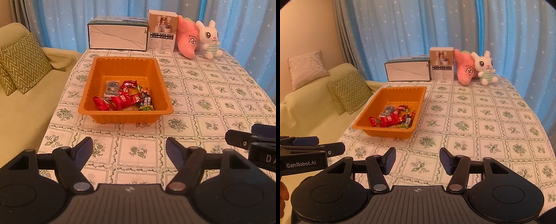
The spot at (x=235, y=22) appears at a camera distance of 779 mm.
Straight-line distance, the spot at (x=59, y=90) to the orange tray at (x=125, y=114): 849 mm.
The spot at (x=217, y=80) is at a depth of 587 mm.
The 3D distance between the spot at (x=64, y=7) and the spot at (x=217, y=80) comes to 1178 mm.
